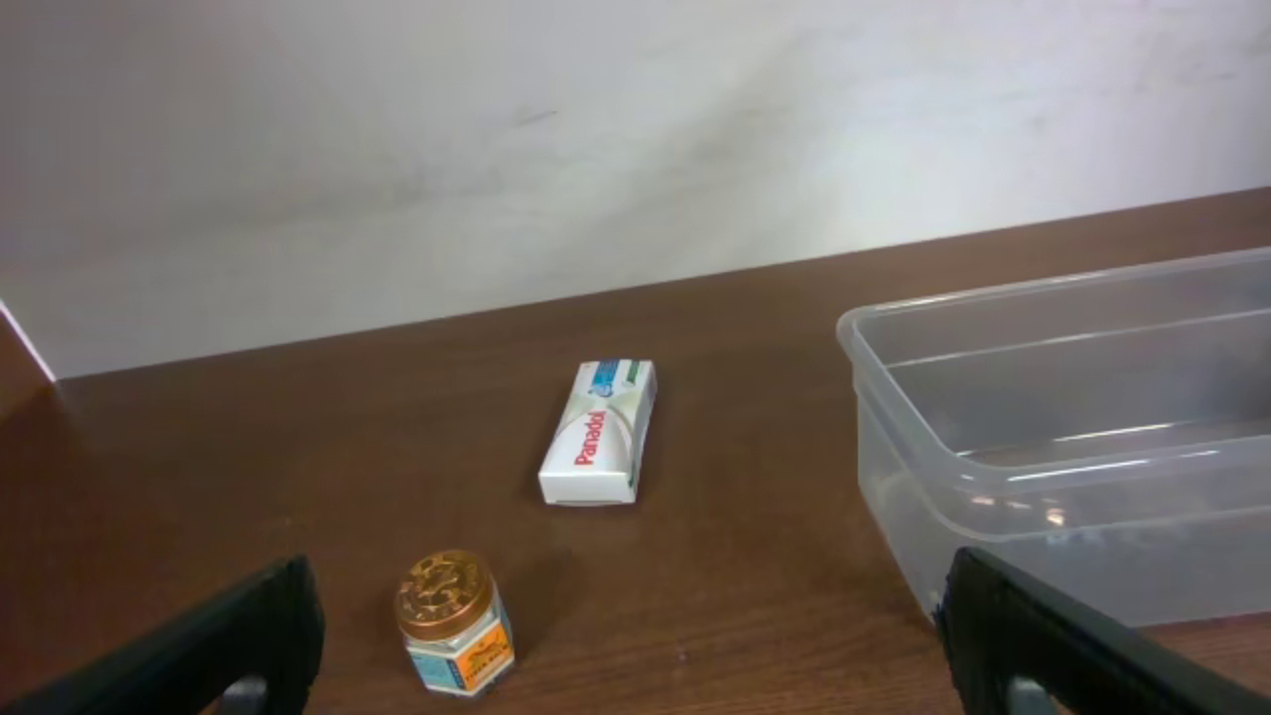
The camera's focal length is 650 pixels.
Is the white Panadol box at pixel x=588, y=475 more than 0.9 inches in width? Reply YES or NO.
YES.
Which of the white Panadol box at pixel x=588, y=475 and the jar at pixel x=451, y=618 is the camera farther from?
The white Panadol box.
how far away is the container at pixel x=1065, y=394 from the camera in this shot
13.4 inches.
